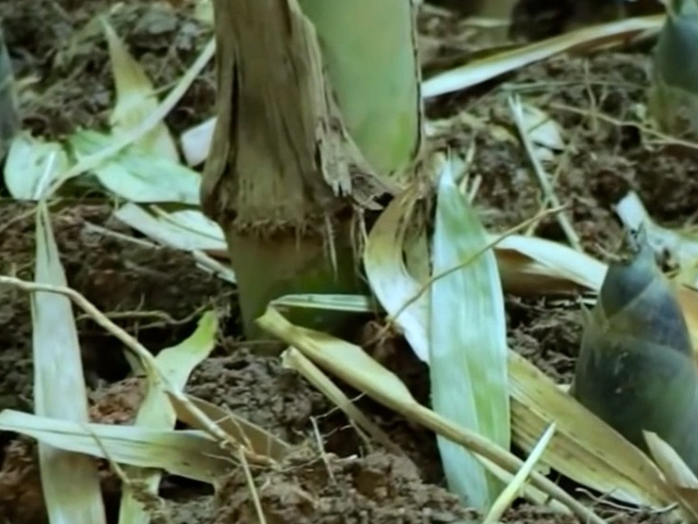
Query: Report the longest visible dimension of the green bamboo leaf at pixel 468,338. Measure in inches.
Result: ~6 inches.
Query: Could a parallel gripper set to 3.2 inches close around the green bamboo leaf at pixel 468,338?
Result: Yep.
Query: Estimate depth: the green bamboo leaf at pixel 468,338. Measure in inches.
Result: ~39 inches.
